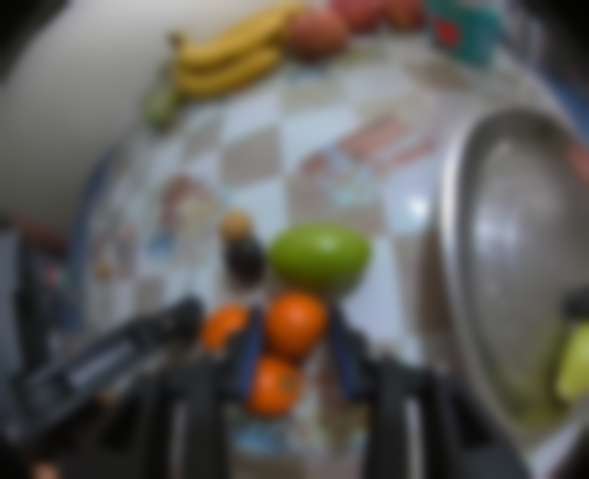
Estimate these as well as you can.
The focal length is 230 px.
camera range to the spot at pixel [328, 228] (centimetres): 11.8
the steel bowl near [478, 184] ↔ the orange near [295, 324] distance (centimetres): 14.6
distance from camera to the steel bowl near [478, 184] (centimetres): 10.7
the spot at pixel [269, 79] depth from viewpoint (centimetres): 21.6
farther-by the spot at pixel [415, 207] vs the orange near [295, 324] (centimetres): 2.2
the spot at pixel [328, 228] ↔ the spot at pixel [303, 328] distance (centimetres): 5.3
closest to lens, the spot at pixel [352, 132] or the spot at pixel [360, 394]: spot at pixel [360, 394]
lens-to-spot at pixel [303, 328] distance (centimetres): 10.6
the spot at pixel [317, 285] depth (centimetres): 11.9
